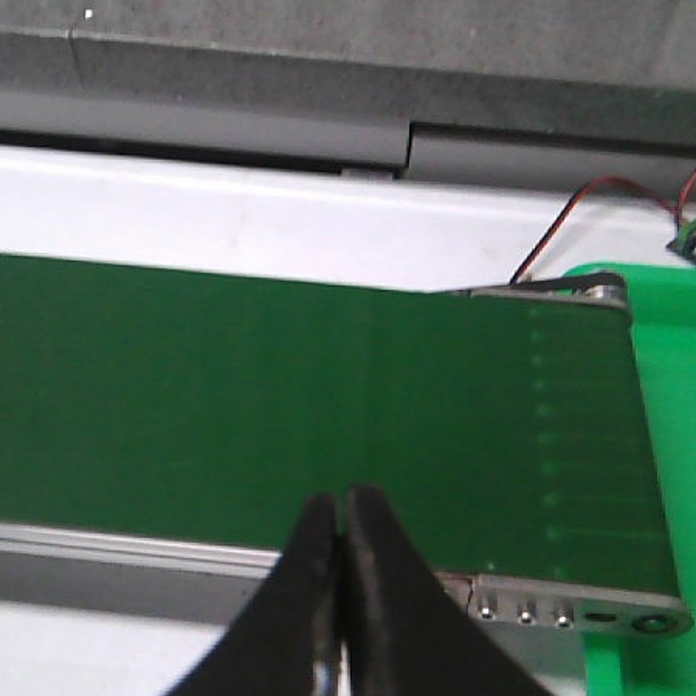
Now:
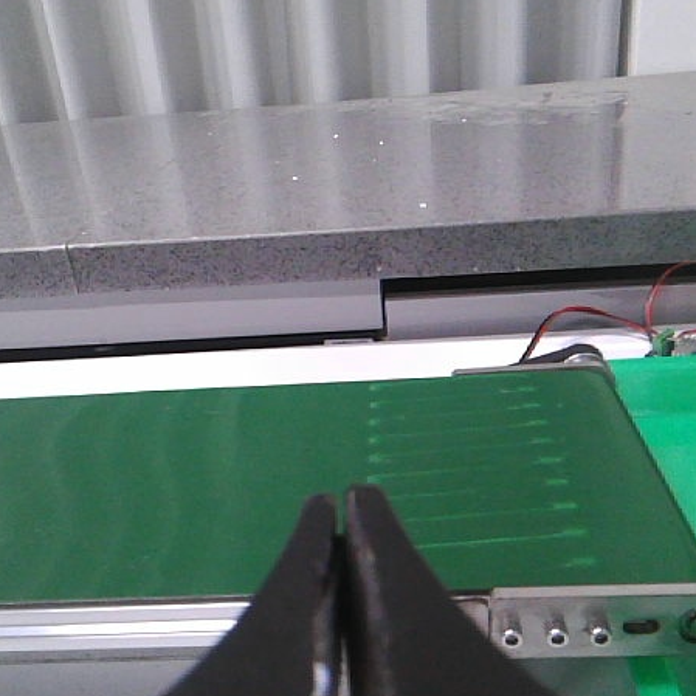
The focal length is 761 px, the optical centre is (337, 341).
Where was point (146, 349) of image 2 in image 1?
[153, 149]
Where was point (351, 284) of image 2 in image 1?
[379, 120]
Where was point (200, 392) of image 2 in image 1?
[216, 274]
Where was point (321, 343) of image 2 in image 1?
[338, 173]
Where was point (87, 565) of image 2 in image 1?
[108, 483]
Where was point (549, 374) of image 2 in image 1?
[568, 310]
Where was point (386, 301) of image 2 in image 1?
[414, 138]
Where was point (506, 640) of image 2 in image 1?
[482, 615]
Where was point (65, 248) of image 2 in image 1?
[68, 37]
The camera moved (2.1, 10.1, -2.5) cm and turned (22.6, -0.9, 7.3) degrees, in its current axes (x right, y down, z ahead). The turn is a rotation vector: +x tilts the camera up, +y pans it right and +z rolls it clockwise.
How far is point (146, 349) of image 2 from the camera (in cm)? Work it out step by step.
In image 1: (153, 149)
Lens distortion: small
Without the rotation = (153, 149) rotated by (-22.6, 0.9, -7.3) degrees = (165, 477)
Disparity in y = 477 - 349 = 128 px
Pixels from centre = 477 - 341 = 136 px
Depth = (focal length * move down - pixels from centre * move ahead) / disparity = (761 * 10.1 - 136 * (-2.5)) / 128 = (7686.1 - (-340)) / 128 = 8026.1 / 128 = 62.7 cm
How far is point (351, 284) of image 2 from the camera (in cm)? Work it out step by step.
In image 1: (379, 120)
Lens distortion: small
Without the rotation = (379, 120) rotated by (-22.6, 0.9, -7.3) degrees = (381, 421)
Disparity in y = 421 - 284 = 137 px
Pixels from centre = 421 - 341 = 80 px
Depth = (focal length * move down - pixels from centre * move ahead) / disparity = (761 * 10.1 - 80 * (-2.5)) / 137 = (7686.1 - (-200)) / 137 = 7886.1 / 137 = 57.6 cm
